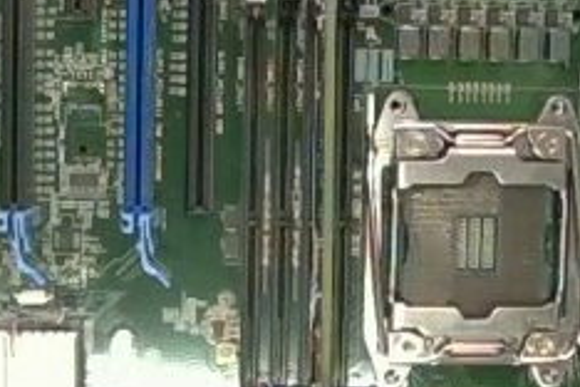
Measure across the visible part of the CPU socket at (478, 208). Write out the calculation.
True size ≈ 8.3 cm
Edge pixels: (478, 122), (478, 363)
Size in the image = 363 - 122 = 241 px
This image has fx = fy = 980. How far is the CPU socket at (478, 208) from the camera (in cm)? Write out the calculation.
Distance = focal length × true size / size in the image = 980 × 8.3 / 241 = 33.8 cm
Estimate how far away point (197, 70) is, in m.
0.33
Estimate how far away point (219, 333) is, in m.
0.34
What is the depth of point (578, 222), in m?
0.34
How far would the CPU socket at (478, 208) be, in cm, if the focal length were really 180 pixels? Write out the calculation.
Distance = focal length × true size / size in the image = 180 × 8.3 / 241 = 6.2 cm
